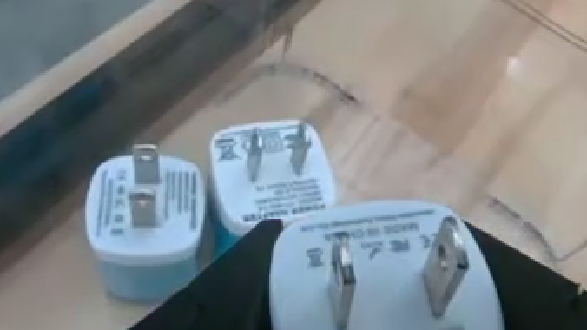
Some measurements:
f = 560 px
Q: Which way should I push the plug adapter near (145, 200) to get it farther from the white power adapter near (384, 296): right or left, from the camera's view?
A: left
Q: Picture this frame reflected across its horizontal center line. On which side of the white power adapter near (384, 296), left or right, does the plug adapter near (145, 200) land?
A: left
